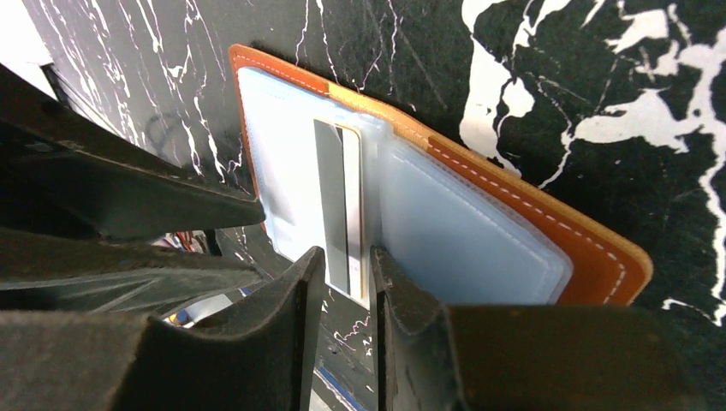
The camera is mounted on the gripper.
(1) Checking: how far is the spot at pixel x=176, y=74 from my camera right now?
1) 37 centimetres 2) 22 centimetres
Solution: 2
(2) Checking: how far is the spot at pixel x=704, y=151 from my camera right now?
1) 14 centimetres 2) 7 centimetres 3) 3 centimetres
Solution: 2
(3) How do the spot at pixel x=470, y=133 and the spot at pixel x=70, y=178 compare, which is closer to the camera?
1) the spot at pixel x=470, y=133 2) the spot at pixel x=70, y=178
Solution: 1
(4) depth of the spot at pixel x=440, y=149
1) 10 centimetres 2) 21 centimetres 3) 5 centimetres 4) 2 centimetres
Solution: 1
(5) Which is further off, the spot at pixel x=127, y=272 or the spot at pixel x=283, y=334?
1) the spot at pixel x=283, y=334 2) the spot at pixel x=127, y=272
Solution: 2
